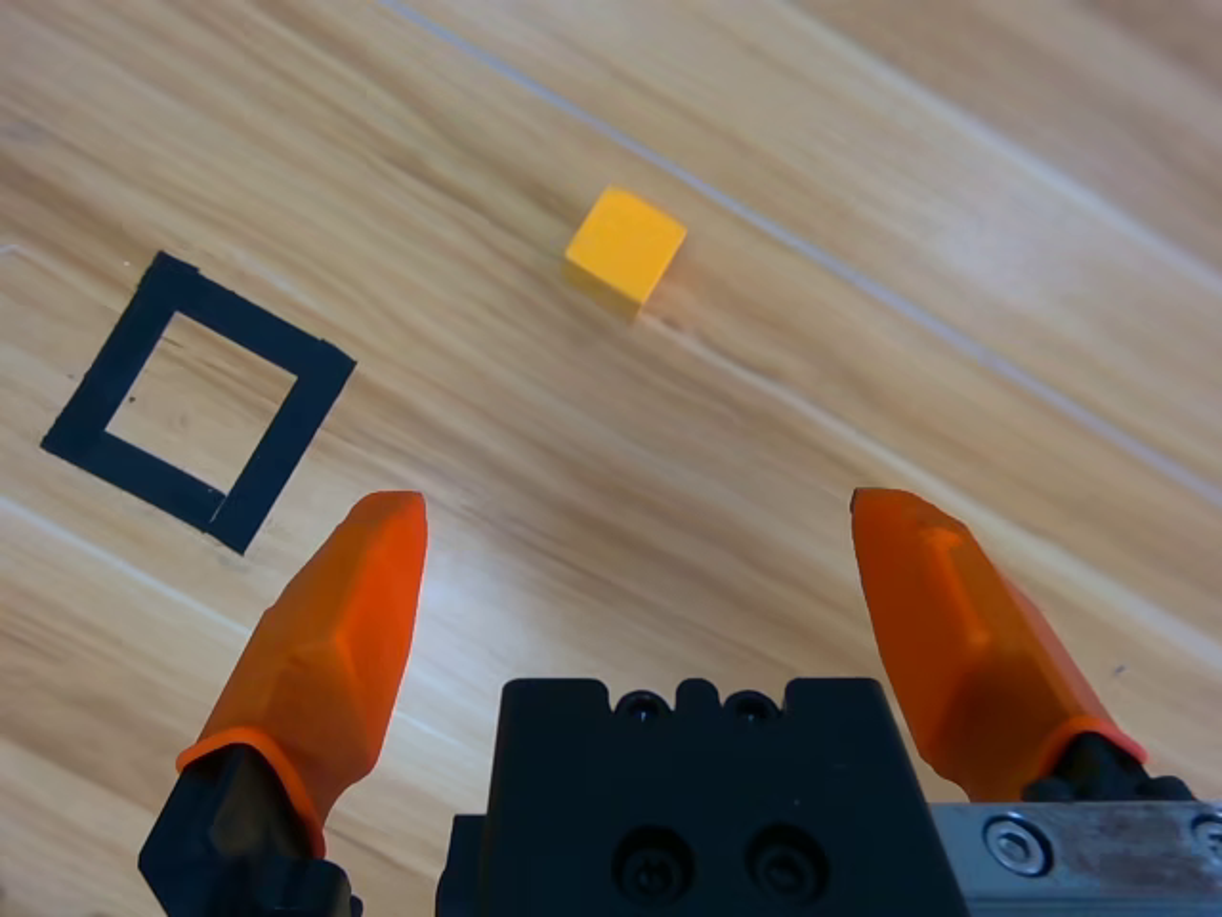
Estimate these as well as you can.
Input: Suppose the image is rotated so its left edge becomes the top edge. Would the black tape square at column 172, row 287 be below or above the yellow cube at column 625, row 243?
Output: above
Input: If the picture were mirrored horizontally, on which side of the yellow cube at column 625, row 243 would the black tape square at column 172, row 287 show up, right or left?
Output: right
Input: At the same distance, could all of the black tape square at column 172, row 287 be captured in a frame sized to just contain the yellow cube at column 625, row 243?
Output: no
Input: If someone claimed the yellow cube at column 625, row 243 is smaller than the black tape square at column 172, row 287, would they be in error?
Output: no
